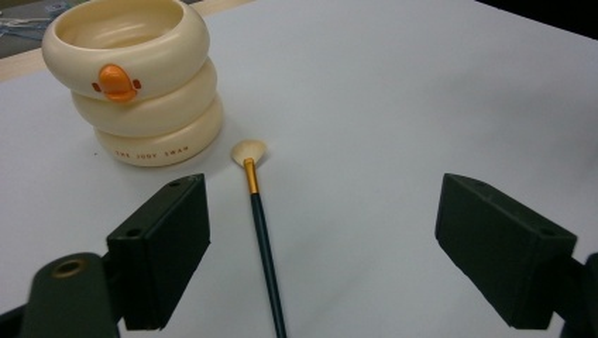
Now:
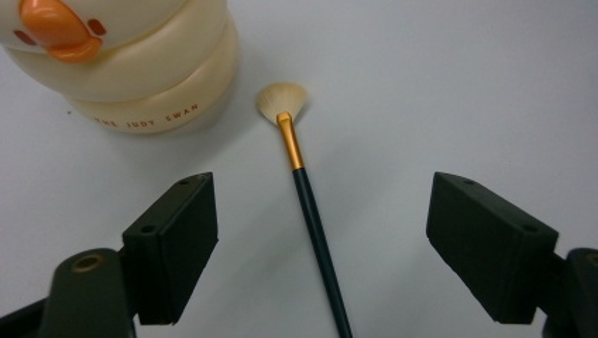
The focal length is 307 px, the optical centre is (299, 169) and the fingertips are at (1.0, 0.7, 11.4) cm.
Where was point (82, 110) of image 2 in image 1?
[107, 146]
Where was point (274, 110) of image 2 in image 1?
[242, 156]
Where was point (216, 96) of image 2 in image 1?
[202, 145]
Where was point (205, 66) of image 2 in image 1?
[197, 122]
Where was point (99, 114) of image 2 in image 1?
[119, 148]
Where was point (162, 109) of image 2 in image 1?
[164, 146]
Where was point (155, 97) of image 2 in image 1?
[160, 139]
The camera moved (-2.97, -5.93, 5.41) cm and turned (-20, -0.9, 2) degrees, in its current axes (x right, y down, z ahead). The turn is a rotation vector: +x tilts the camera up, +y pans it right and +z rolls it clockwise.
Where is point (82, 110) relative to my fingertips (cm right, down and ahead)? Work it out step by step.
Match in image 1: (107, 146)
Lens distortion: small
Corrected for the turn = (107, 146) rotated by (20, 0.9, -2) degrees = (94, 39)
Shift in y = 39 - 110 = -71 px
Pixels from centre = 39 - 169 = -130 px
Depth = (focal length × move down - pixels from centre × move ahead) / shift = (307 × (-5.93) - (-130) × 5.41) / (-71) = (-1820.51 - (-703.3)) / (-71) = -1117.21 / (-71) = 15.7 cm
Right of the camera = (x - centre x) × depth / focal length = (82 - 299) × 15.7 / 307 = -11.1 cm
Down from the camera = (y - centre y) × depth / focal length = (110 - 169) × 15.7 / 307 = -3.0 cm
Offset = (right, down, depth) - fingertips = (-11.1, -3.0, 15.7) - (1.0, 0.7, 11.4) = (-12.1, -3.7, 4.3) cm
Would closing now pinch that exact spot? no
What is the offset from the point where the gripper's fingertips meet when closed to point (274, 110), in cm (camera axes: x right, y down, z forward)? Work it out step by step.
Match in image 1: (242, 156)
Lens distortion: small
Corrected for the turn = (242, 156) rotated by (20, 0.9, -2) degrees = (240, 45)
Shift in y = 45 - 110 = -65 px
Pixels from centre = 45 - 169 = -124 px
Depth = (focal length × move down - pixels from centre × move ahead) / shift = (307 × (-5.93) - (-124) × 5.41) / (-65) = (-1820.51 - (-670.84)) / (-65) = -1149.67 / (-65) = 17.7 cm
Right of the camera = (x - centre x) × depth / focal length = (274 - 299) × 17.7 / 307 = -1.4 cm
Down from the camera = (y - centre y) × depth / focal length = (110 - 169) × 17.7 / 307 = -3.4 cm
Offset = (right, down, depth) - fingertips = (-1.4, -3.4, 17.7) - (1.0, 0.7, 11.4) = (-2.4, -4.1, 6.3) cm
Would closing now pinch that exact spot? no
